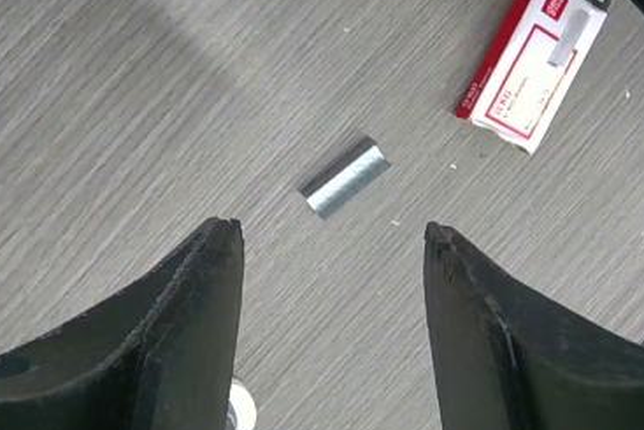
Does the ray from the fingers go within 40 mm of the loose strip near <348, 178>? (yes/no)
No.
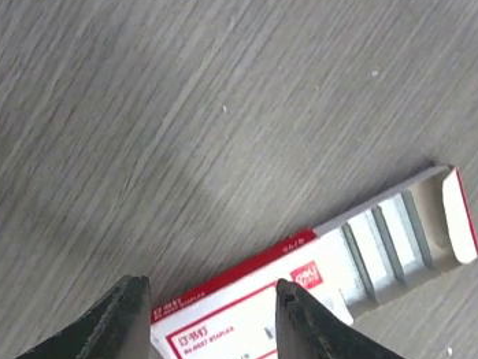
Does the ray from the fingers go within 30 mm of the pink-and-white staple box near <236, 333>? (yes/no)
No.
